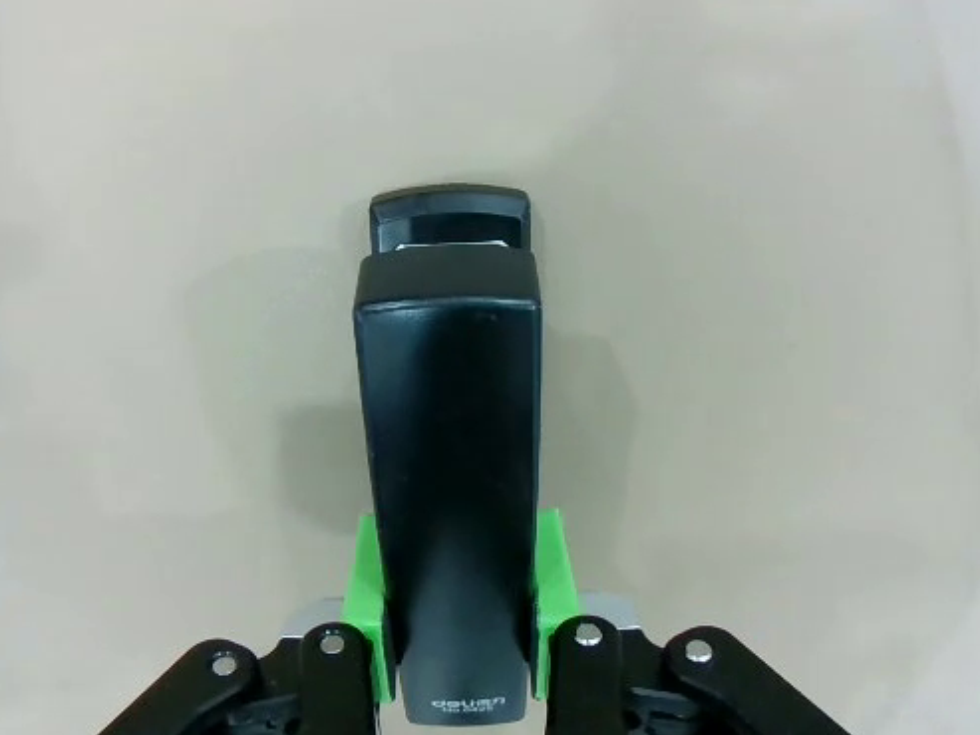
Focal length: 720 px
Seen from the camera, the black stapler lies at a depth of 11 cm.
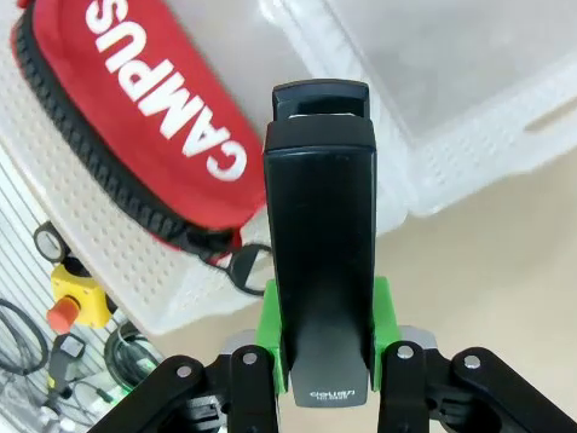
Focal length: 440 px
Seen from the camera, the red pouch lies at a depth of 25 cm.
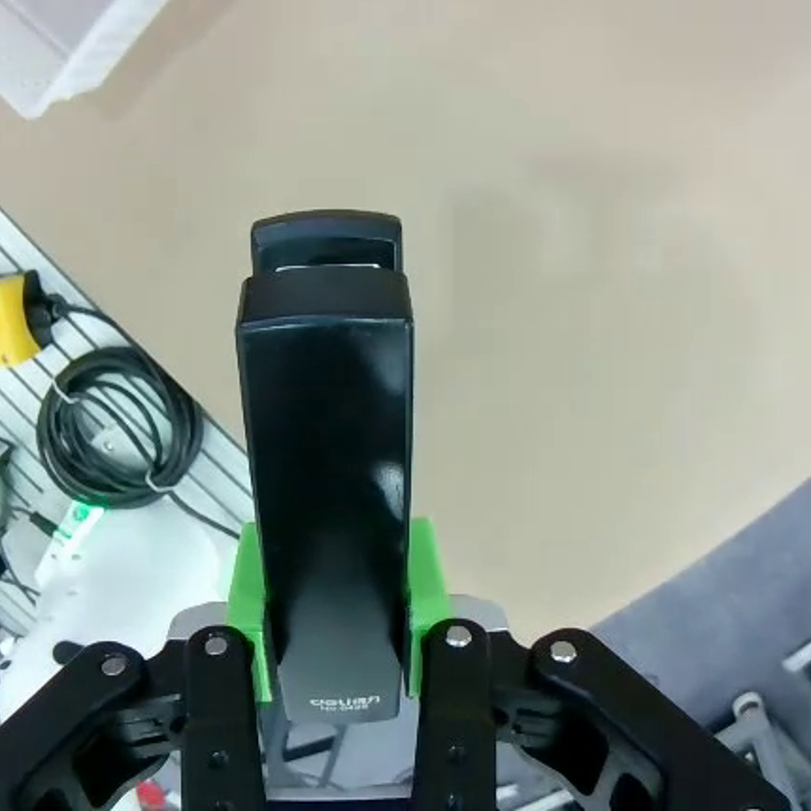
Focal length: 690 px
Seen from the camera, the black stapler lies at a depth of 11 cm.
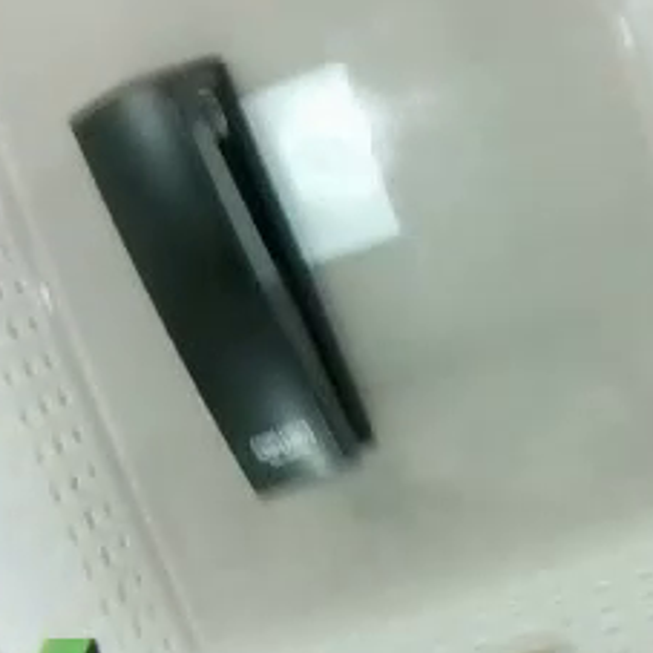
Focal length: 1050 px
Seen from the camera, the small white label lies at a depth of 29 cm.
